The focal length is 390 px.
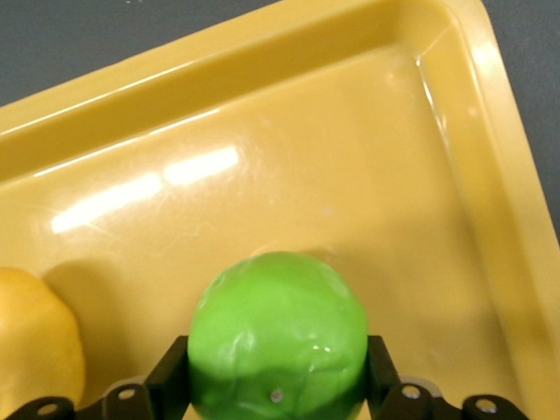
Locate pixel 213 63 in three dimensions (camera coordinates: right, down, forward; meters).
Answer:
(-0.030, -0.066, 0.177)

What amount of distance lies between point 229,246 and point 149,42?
11.5 centimetres

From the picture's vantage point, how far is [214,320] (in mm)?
135

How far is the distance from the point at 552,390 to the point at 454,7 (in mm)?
172

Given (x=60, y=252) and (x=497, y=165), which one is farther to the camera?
(x=60, y=252)

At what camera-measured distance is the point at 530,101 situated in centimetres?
18.5

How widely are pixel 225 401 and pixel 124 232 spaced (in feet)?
0.38

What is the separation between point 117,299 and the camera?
0.21 meters

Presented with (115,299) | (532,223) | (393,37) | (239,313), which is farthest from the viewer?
(115,299)

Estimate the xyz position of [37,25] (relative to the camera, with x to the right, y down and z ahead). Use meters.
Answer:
(-0.130, -0.099, 0.216)

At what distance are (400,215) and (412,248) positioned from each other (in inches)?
0.69

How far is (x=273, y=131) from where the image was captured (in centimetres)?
19.8

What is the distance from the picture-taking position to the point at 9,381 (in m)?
0.16

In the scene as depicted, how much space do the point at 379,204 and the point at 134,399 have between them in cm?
13.4

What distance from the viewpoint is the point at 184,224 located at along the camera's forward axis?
204 millimetres

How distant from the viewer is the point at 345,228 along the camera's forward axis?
194 millimetres

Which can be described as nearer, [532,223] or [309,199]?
[532,223]

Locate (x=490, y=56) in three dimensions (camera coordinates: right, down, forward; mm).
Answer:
(86, -63, 156)

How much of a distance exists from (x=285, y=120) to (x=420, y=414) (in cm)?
14.4

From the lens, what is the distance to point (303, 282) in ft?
0.45

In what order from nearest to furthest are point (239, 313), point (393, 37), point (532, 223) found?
point (239, 313) < point (532, 223) < point (393, 37)

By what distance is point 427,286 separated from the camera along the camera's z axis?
189 millimetres
